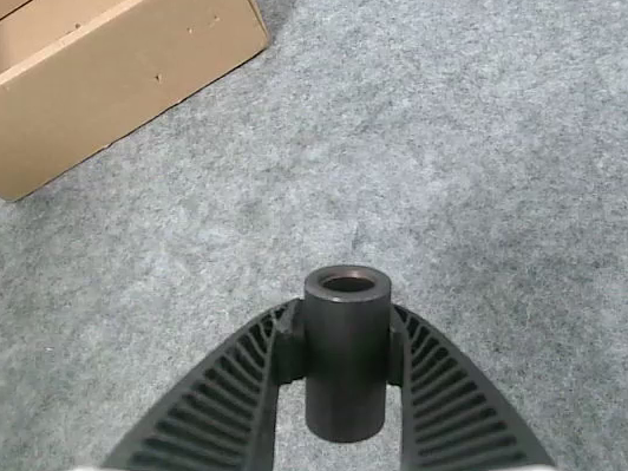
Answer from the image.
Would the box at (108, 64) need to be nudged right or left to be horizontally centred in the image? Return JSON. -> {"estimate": "right"}
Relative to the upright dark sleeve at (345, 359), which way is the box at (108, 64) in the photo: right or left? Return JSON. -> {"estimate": "left"}
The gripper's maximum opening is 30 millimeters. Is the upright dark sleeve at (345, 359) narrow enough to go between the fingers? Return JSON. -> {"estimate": true}
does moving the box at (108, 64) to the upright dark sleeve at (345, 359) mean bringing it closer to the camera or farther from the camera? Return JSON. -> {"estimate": "closer"}
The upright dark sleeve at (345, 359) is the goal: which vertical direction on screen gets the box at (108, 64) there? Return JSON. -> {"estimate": "down"}
